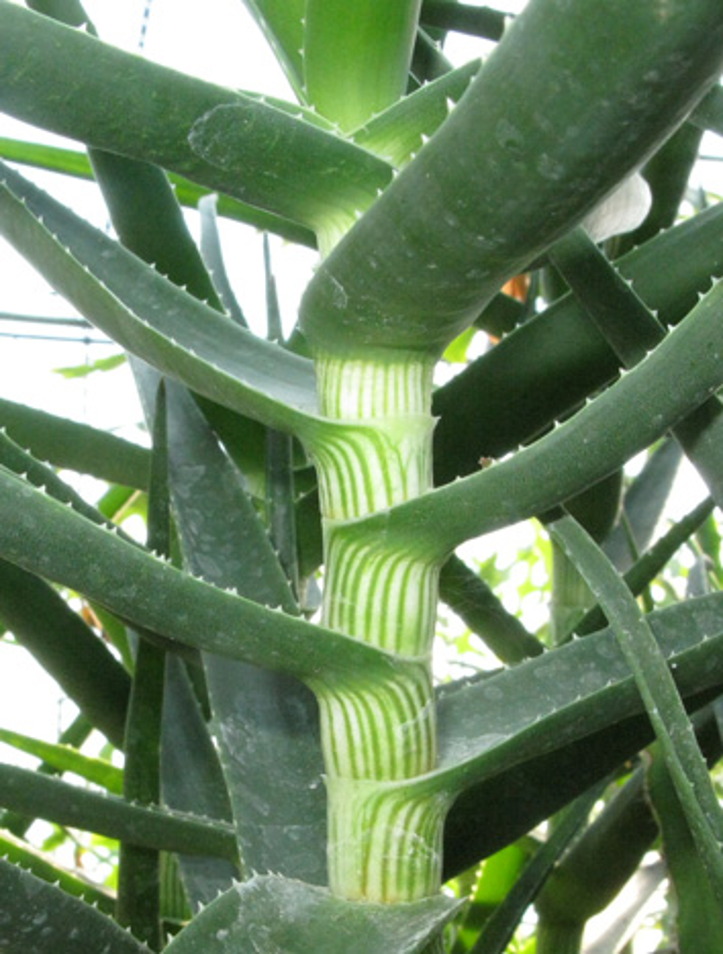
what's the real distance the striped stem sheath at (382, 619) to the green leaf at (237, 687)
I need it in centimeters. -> 5.1 centimeters.
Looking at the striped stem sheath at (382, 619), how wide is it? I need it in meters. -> 0.025 meters.
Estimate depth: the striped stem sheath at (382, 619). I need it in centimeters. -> 41.2 centimeters.
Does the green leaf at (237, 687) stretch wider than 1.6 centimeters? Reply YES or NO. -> YES.
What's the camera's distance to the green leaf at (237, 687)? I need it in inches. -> 17.4 inches.
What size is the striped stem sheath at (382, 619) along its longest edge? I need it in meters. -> 0.125 meters.
